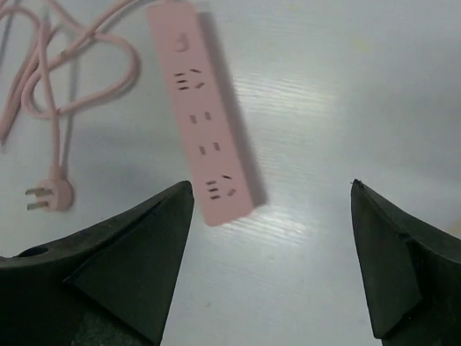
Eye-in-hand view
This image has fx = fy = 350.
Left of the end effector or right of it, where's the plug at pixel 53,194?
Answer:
Relative to the end effector, the plug at pixel 53,194 falls on the left.
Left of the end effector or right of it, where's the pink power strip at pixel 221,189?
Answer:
Relative to the end effector, the pink power strip falls on the left.
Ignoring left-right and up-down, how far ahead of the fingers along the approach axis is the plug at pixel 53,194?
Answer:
In the pointing direction, the distance still to close between the jaws and the plug at pixel 53,194 is 11.5 cm.
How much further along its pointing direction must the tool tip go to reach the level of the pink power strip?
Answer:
Ignoring sideways offset, the pink power strip is ahead of the fingertips along the gripper's pointing direction by 8.1 cm.
